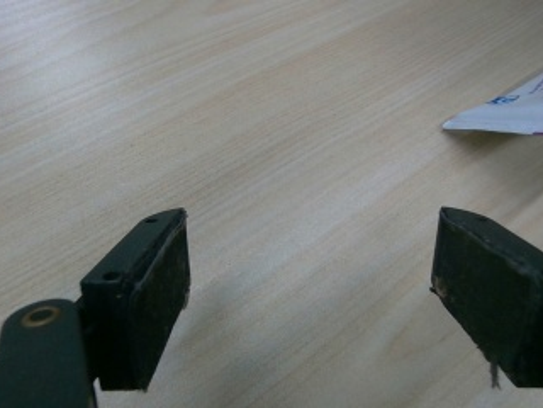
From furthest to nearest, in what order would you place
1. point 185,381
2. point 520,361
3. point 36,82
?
1. point 36,82
2. point 185,381
3. point 520,361

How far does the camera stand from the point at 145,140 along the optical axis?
0.502ft

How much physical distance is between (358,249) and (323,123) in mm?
59

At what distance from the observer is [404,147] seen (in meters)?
0.15

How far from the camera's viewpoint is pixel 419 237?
13.2 cm

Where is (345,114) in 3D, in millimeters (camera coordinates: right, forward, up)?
(33, 161, 39)

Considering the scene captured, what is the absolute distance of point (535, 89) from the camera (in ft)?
0.51

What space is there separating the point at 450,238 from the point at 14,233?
141 millimetres

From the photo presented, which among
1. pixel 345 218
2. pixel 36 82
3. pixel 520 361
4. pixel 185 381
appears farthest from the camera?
pixel 36 82

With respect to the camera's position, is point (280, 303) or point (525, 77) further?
point (525, 77)

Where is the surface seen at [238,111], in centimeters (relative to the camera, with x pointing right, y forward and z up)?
(-1.4, 16.1, 4.0)

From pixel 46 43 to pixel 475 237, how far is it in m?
0.20

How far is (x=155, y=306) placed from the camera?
0.251ft

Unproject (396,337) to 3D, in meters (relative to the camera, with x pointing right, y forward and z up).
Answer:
(0.040, 0.115, -0.042)

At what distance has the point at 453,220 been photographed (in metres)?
0.09

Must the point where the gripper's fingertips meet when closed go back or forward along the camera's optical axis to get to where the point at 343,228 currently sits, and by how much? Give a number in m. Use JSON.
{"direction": "forward", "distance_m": 0.021}

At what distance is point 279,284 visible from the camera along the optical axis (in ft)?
0.41

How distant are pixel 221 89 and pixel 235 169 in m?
0.04

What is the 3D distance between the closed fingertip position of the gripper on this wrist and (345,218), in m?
0.03

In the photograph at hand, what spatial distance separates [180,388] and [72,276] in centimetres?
5.3

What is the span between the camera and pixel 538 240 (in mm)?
132

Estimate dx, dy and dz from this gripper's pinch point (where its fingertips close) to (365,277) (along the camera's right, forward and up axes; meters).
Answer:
(0.019, 0.012, -0.018)

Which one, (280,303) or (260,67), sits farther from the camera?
(260,67)

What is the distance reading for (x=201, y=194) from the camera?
0.461ft

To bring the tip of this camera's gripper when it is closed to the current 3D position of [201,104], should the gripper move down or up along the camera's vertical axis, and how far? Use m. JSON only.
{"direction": "up", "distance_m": 0.051}

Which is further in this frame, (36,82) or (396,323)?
(36,82)
